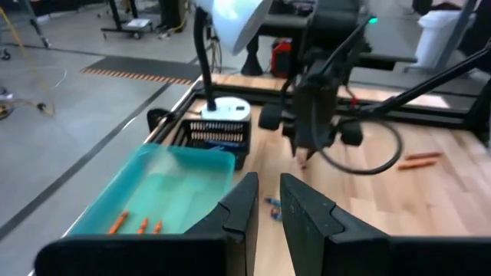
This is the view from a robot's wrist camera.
Query: Please say whether the teal tray at pixel <171, 184> lies to the right of the robot's hand.
Result: no
Query: Quick one: in the hand's frame, is the teal tray at pixel <171, 184> up or down from the tool line, and how far (cm)?
Result: The up/down move of the end effector in its own frame that lines it up with the teal tray at pixel <171, 184> is 18.1 cm down.
Query: How far back from the lens is the teal tray at pixel <171, 184> (cm)?
Result: The distance from the camera to the teal tray at pixel <171, 184> is 46.5 cm.
